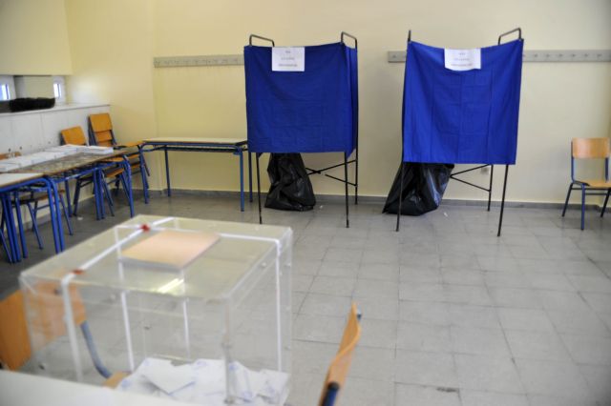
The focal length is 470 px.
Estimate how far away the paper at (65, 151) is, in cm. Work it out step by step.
Edges: (46, 151), (81, 146)
Physical size: about 37.5 cm
Apparent size = sqrt((81 - 46)^2 + (151 - 146)^2) = 35 px
Distance = focal length * physical size / apparent size = 470 * 37.5 / 35 = 503.6 cm
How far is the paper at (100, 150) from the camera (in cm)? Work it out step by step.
Edges: (82, 148), (114, 151)
Physical size: about 34.4 cm
Apparent size = sqrt((114 - 82)^2 + (151 - 148)^2) = 32 px
Distance = focal length * physical size / apparent size = 470 * 34.4 / 32 = 505.2 cm
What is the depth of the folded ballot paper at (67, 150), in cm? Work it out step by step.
Edges: (45, 149), (84, 147)
Physical size: about 41.5 cm
Apparent size = sqrt((84 - 45)^2 + (149 - 147)^2) = 39 px
Distance = focal length * physical size / apparent size = 470 * 41.5 / 39 = 500.1 cm
